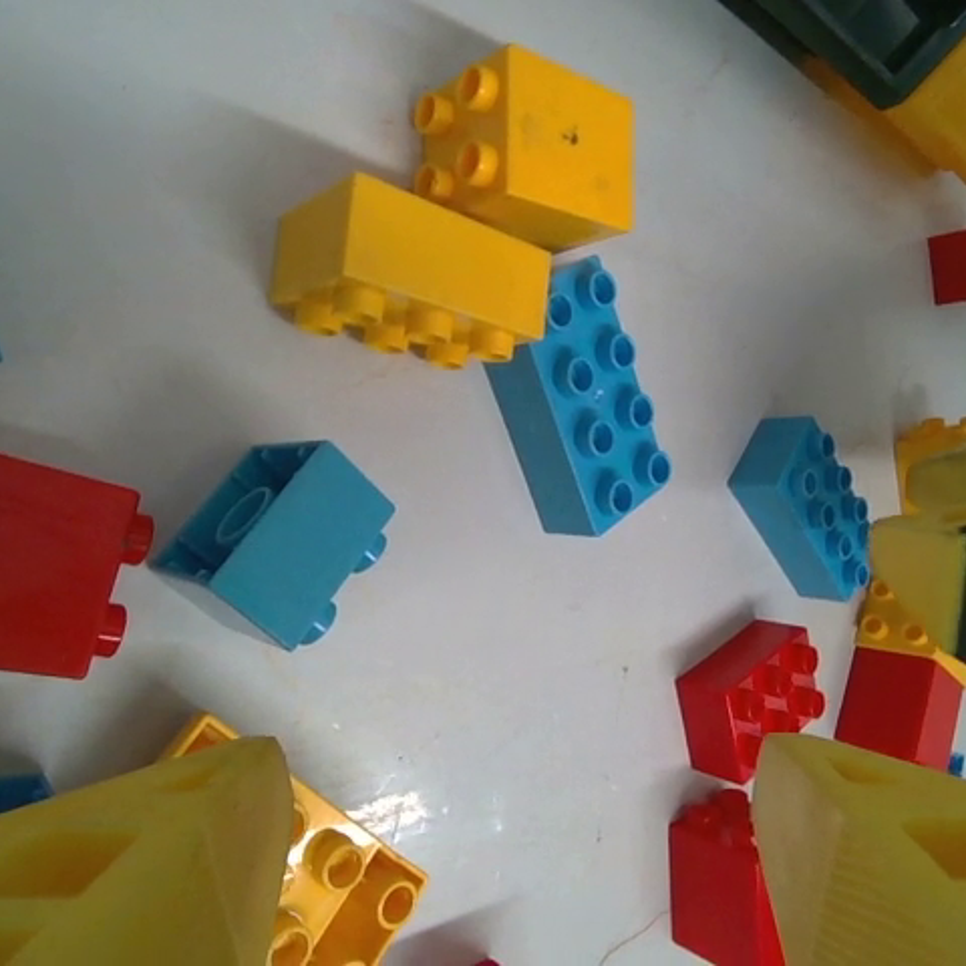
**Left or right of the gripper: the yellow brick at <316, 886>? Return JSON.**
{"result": "left"}

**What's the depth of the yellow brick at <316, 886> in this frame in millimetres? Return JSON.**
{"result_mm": 147}

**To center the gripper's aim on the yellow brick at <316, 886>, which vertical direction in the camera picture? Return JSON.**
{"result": "down"}

